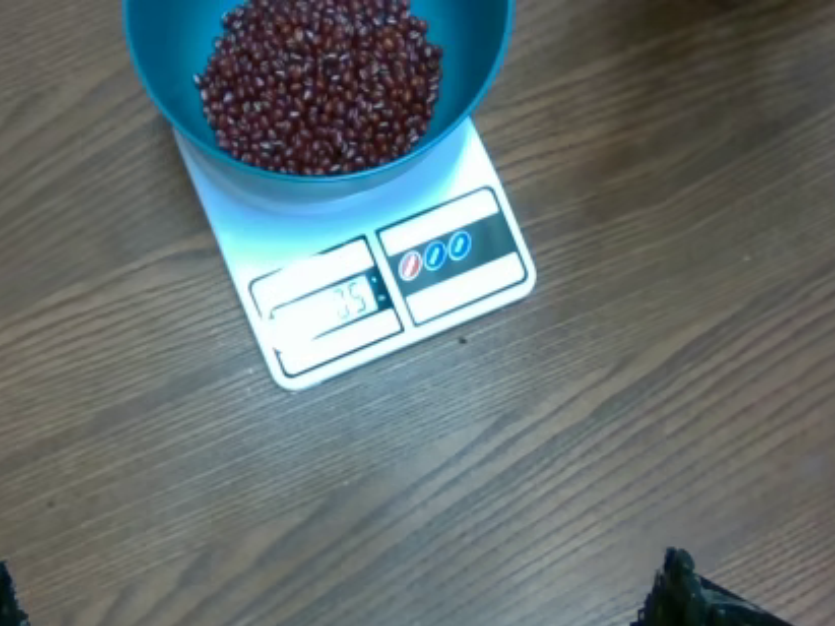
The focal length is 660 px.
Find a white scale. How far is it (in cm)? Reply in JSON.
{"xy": [370, 267], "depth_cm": 35.2}
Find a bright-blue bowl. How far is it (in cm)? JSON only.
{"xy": [171, 59], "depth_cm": 31.4}
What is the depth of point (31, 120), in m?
0.38
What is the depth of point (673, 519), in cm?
35.6
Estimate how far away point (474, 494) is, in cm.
35.7
